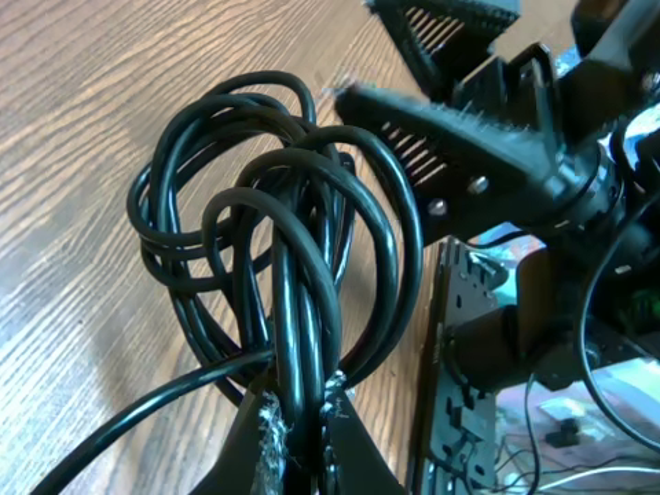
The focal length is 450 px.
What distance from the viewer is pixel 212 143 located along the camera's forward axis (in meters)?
0.160

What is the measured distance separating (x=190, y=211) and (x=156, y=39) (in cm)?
18.7

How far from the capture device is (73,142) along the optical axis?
1.023 feet

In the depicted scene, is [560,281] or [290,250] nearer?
[290,250]

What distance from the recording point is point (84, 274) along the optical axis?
10.81 inches

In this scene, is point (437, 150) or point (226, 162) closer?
point (437, 150)

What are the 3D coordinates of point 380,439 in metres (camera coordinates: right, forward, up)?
(0.039, 0.347, -0.149)

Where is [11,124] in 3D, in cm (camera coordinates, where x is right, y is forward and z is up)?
(-21.5, 29.1, 8.3)

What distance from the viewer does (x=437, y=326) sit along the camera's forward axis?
41.7cm

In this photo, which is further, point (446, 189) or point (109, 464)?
point (109, 464)

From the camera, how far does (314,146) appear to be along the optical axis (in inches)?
4.51

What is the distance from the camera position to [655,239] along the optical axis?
0.838 feet

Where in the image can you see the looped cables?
[268,234]

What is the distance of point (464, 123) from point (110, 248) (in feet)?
0.778

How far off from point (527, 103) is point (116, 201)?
10.41 inches

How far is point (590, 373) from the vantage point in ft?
0.965

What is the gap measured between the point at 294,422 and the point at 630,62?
191 mm

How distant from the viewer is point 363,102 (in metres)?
0.171
